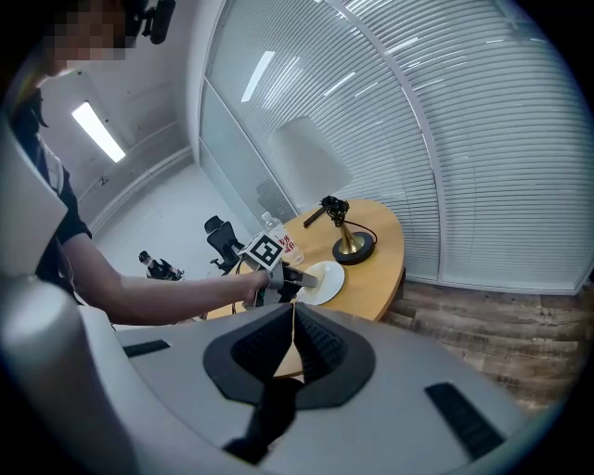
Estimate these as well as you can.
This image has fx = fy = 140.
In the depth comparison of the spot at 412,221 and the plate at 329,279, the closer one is the plate at 329,279.
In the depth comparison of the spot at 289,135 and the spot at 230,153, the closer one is the spot at 289,135.
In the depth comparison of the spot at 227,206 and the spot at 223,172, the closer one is the spot at 223,172.
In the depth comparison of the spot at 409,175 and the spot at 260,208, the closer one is the spot at 409,175.
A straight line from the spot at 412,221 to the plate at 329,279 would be 64.9cm long.
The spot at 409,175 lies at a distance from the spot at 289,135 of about 61.9cm.
